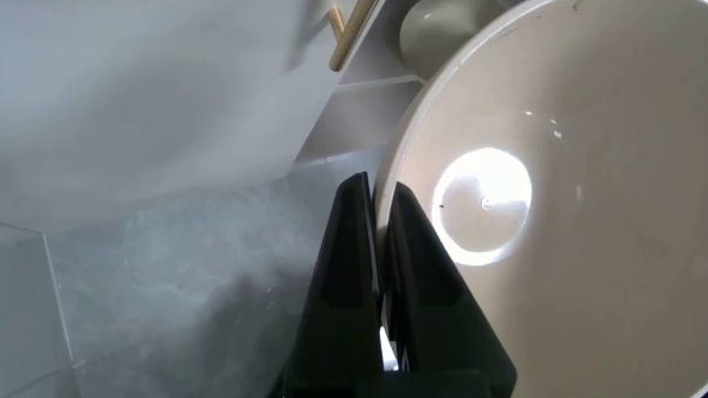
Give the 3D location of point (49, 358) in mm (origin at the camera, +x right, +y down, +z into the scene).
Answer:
(-490, 256, 600)

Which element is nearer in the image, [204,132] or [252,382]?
[204,132]

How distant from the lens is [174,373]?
706 millimetres

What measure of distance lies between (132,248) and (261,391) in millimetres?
375

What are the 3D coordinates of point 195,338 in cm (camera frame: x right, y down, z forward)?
(-30.3, 26.7, 72.7)

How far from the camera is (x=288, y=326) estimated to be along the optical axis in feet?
2.599

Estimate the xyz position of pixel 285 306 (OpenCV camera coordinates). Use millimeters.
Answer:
(-142, 223, 796)

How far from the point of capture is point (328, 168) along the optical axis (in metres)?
0.886

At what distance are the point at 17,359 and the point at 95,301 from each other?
15.0cm

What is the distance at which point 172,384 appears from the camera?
70.3 centimetres

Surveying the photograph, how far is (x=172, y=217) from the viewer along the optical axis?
2.431ft

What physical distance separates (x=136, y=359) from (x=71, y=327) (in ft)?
0.405

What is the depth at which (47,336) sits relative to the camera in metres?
0.608

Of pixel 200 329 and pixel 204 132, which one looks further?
pixel 200 329

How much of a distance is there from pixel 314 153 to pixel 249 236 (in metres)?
0.219

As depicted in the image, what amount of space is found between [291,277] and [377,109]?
0.396 meters

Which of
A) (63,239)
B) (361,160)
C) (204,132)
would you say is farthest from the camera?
(361,160)

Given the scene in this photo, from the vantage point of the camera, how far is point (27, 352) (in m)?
0.558

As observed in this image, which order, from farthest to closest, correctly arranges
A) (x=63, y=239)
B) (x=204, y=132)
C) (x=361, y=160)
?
(x=361, y=160)
(x=63, y=239)
(x=204, y=132)

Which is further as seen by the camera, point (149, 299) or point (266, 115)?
point (149, 299)

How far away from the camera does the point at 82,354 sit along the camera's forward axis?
659mm

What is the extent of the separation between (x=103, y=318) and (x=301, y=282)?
36.9 centimetres

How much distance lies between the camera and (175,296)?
28.53 inches
